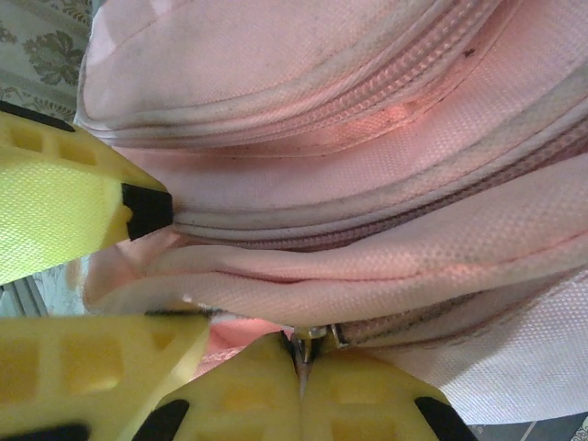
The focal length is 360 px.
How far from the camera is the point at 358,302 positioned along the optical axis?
67 mm

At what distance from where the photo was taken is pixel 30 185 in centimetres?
9.3

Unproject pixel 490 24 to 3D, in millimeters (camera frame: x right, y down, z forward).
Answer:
(37, -38, 69)

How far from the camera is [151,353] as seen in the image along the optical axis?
0.069 metres

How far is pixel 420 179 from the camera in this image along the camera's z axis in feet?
0.235

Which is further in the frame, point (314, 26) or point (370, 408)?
point (314, 26)

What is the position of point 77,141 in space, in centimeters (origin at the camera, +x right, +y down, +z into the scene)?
(-6.5, -2.3, 10.5)

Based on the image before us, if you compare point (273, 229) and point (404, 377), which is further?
point (273, 229)

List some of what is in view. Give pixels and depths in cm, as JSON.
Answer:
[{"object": "bag", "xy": [367, 230], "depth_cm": 8.0}]

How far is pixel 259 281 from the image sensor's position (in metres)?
0.077

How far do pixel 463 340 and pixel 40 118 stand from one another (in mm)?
126

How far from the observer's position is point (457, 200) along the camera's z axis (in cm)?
7.1

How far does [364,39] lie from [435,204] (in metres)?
0.037

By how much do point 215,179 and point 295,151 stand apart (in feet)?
0.093

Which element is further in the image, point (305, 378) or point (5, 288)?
point (5, 288)

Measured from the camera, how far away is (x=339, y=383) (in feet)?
0.223

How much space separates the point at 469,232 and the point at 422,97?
0.032 meters

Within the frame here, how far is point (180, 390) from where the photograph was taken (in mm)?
66
